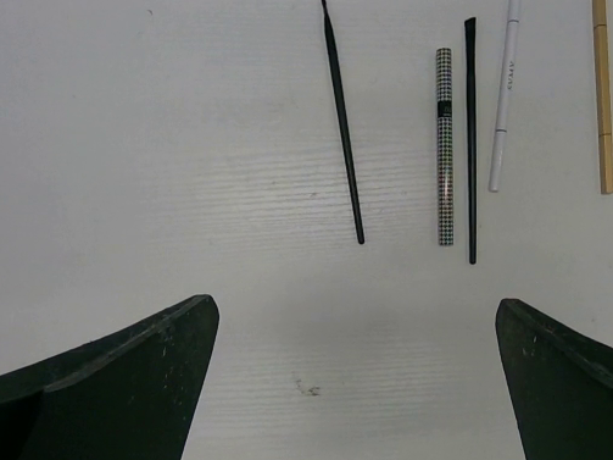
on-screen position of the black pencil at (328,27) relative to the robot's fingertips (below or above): above
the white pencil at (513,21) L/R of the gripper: right
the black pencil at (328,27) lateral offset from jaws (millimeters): 26 left
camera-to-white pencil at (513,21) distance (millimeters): 314
